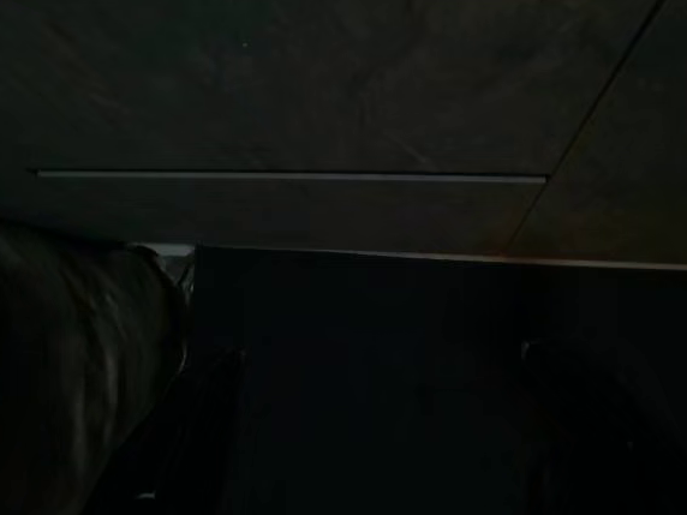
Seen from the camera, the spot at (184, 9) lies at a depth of 0.263 m.
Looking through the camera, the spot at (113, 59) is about 0.311 m away.
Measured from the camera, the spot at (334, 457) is 0.692 m away.
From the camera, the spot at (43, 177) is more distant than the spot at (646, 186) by 0.118 m.
